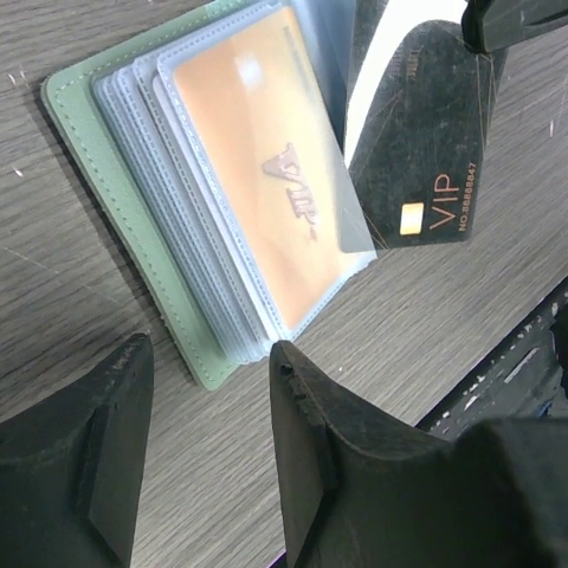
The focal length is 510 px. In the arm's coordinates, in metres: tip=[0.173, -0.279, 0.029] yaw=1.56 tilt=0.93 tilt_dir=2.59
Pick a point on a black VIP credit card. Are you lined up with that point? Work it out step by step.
Black VIP credit card: at (421, 101)
Going straight down, the gripper lands at: (185, 340)
Offset right in the image ≈ 0.073 m
Offset up in the image ≈ 0.077 m
Image right, in the arm's axes = (cos(yaw), sin(yaw)) = (cos(1.56), sin(1.56)) = (0.011, 1.000)
Image up, in the arm's axes = (-sin(yaw), cos(yaw)) = (-1.000, 0.011)
Move = offset right · image right + offset up · image up = 0.073 · (0.011, 1.000) + 0.077 · (-1.000, 0.011) = (-0.076, 0.074) m
New position = tip + move = (0.173, -0.279) + (-0.076, 0.074) = (0.097, -0.205) m
Distance to move = √((-0.076)² + 0.074²) = 0.106 m
Lined up (within 0.02 m)? 0.106 ≥ 0.02, so no
